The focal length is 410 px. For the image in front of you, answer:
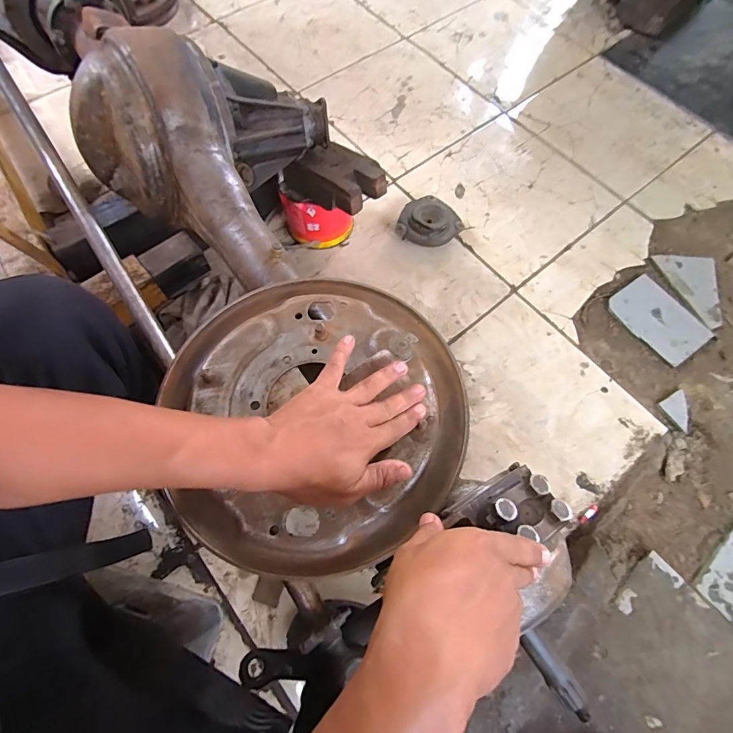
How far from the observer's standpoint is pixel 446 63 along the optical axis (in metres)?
1.179

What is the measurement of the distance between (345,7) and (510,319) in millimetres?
1098

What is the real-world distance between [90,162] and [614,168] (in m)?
1.119

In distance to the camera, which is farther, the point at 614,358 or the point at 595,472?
the point at 614,358

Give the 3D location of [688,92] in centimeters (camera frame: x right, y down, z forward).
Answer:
(89.2, -75.8, 113.8)

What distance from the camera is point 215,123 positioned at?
54.6 centimetres

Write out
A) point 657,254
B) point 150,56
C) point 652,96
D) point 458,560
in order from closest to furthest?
point 458,560
point 150,56
point 657,254
point 652,96

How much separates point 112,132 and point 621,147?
3.736 ft

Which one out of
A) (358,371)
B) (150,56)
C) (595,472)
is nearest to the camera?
(358,371)

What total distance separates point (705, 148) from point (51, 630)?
1.543 meters

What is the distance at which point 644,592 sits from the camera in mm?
661

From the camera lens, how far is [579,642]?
627mm

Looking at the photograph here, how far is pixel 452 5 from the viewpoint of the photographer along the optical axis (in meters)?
1.245

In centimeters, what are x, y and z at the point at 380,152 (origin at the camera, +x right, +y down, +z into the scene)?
(3.6, -54.0, 103.4)

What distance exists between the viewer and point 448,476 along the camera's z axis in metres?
0.389

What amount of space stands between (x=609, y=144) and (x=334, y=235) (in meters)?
0.765

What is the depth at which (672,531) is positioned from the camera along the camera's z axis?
2.346 feet

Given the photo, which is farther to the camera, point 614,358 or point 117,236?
point 614,358

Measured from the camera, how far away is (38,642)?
0.319 meters

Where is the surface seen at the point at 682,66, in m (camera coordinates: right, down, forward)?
(0.899, -0.853, 1.169)

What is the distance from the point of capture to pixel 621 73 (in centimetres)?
116.7

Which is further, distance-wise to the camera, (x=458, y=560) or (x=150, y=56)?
(x=150, y=56)

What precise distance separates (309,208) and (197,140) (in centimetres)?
29.6
